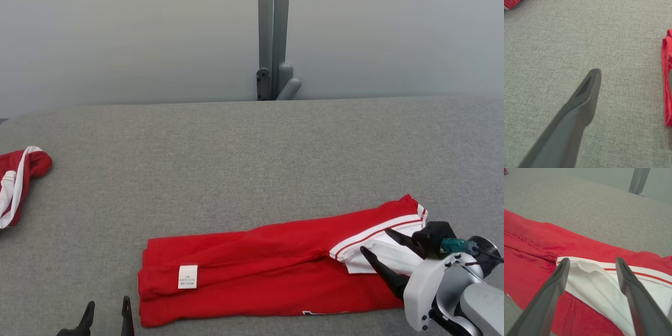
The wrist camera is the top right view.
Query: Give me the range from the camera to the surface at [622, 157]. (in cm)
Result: 12.9 cm
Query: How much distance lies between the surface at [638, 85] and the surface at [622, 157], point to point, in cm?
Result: 6.1 cm
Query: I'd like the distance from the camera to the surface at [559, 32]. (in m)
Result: 0.213 m
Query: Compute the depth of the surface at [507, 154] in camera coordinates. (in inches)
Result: 5.8 in
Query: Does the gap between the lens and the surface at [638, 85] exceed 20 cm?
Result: no
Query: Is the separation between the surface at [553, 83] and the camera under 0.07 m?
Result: no
